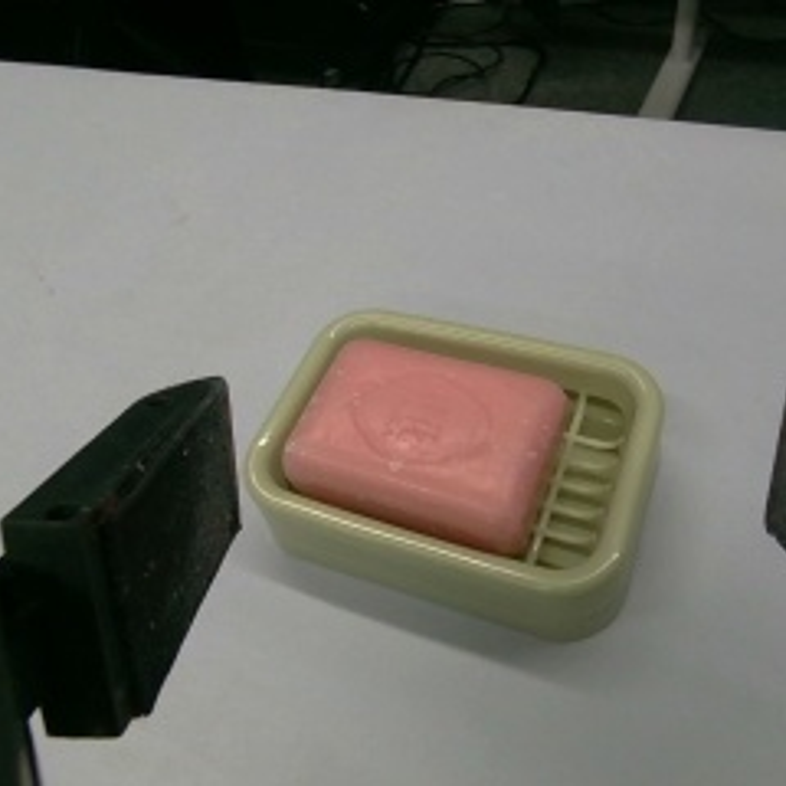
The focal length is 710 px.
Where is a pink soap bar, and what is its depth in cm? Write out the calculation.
Position in the image: (424, 440)
Edges: (308, 403), (544, 474)
Size in the image = sqrt((544 - 308)^2 + (474 - 403)^2) = 246 px
Physical size: about 7.5 cm
Depth = focal length * physical size / size in the image = 710 * 7.5 / 246 = 21.6 cm
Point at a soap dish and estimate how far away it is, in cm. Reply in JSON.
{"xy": [548, 591], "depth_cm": 18.9}
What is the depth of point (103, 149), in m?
0.41
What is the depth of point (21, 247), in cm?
36.7
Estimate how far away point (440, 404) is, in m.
0.21
